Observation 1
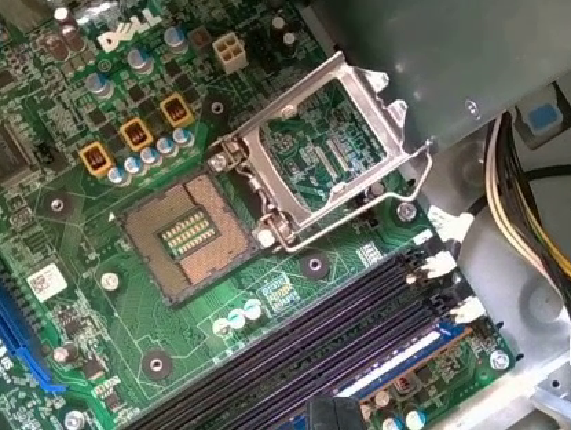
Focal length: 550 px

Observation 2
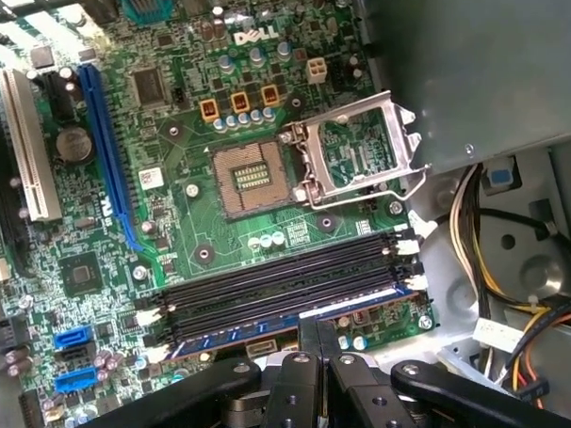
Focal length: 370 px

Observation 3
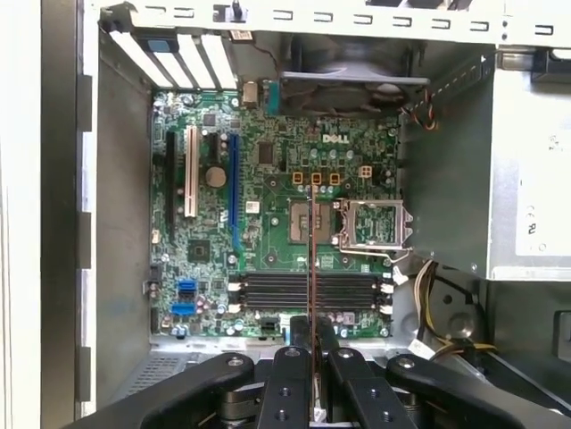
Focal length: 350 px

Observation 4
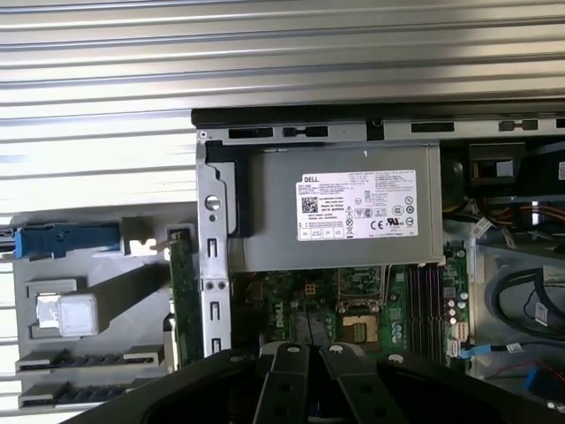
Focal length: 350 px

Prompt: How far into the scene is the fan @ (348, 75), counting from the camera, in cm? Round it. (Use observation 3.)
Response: 21

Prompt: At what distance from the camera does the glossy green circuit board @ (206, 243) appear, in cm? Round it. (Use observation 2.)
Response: 22

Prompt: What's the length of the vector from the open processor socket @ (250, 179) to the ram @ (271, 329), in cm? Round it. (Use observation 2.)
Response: 9

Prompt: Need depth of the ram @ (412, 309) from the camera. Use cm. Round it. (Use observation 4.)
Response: 36

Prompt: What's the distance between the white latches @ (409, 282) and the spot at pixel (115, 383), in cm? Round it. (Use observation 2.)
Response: 18

